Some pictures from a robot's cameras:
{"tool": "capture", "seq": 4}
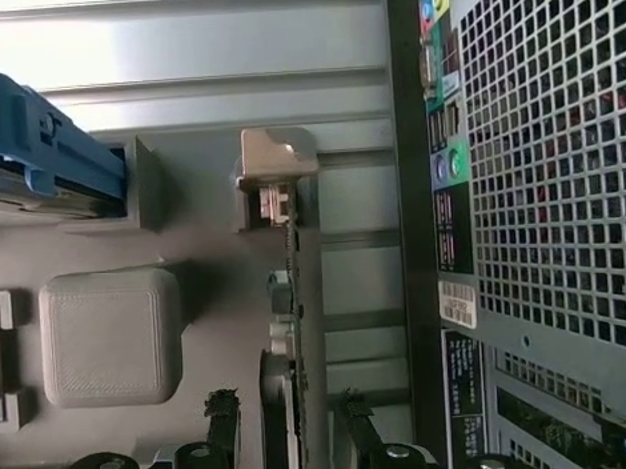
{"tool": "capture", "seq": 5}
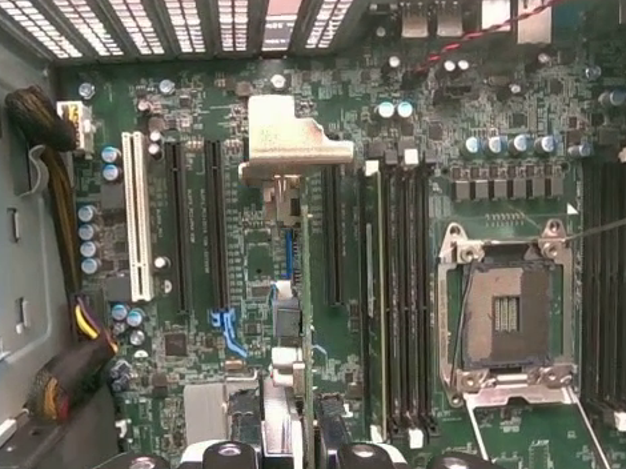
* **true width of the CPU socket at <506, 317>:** 7.7 cm
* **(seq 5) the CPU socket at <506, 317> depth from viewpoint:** 28.9 cm
